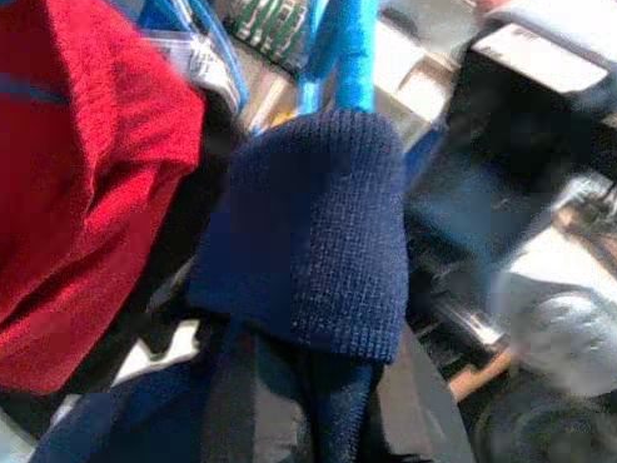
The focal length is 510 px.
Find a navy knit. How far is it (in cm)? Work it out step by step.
Position in the image: (302, 250)
Edges: (288, 341), (337, 112)
Apparent size = √((337 - 288)² + (341 - 112)²) = 234 px
Real size ≈ 3.6 cm
Distance = focal length · real size / apparent size = 510 · 3.6 / 234 = 7.8 cm
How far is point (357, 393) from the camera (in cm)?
6.8
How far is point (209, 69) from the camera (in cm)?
38.0
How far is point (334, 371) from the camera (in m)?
0.07
